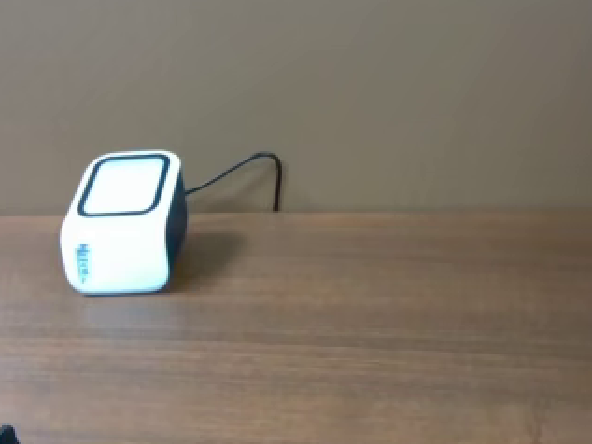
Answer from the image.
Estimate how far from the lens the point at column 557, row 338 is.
Around 40.3 centimeters
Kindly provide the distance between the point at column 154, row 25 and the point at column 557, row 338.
Around 44.8 centimeters
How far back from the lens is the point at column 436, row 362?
Around 39.2 centimeters
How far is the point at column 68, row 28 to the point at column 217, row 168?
Around 19.6 centimeters
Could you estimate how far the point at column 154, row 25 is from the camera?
Around 58.3 centimeters
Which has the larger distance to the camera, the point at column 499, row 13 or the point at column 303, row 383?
The point at column 499, row 13
